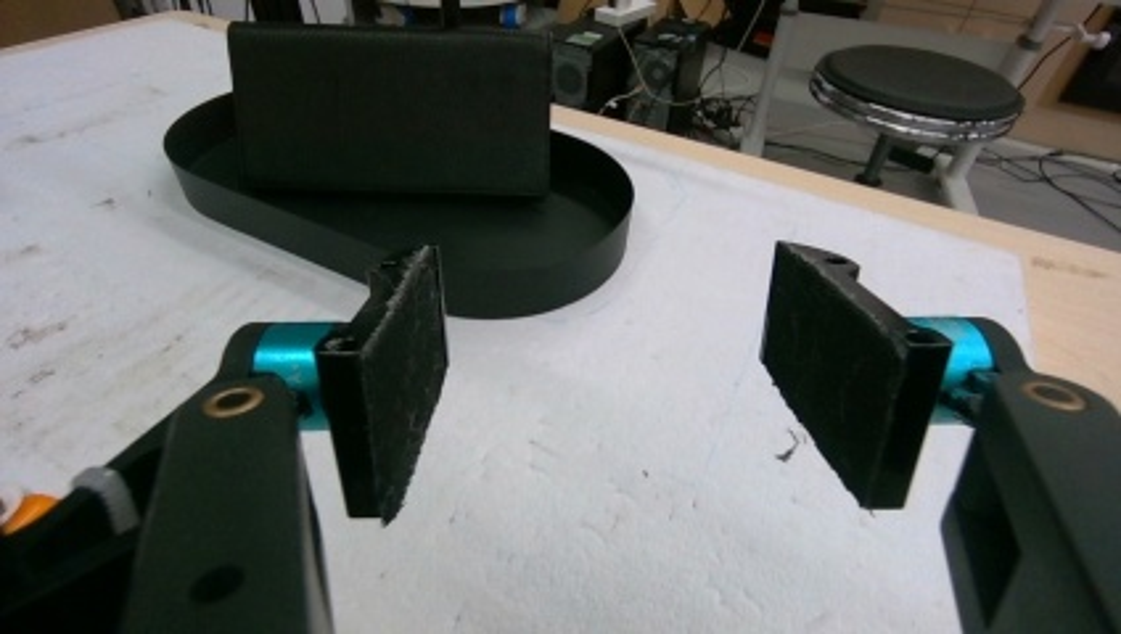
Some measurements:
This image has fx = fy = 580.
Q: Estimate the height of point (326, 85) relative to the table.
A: 6.1 centimeters.
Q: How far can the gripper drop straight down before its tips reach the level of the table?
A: 10.7 centimeters.
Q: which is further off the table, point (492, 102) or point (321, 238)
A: Point (492, 102).
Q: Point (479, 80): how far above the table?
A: 6.7 centimeters.
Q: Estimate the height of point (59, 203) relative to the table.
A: 0.0 centimeters.
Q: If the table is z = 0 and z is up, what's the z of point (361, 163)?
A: 2.3 centimeters.
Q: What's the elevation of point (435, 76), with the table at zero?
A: 6.8 centimeters.
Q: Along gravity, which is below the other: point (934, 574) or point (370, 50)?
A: Point (934, 574).
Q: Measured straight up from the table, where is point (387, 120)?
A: 4.6 centimeters.
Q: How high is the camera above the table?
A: 18.8 centimeters.
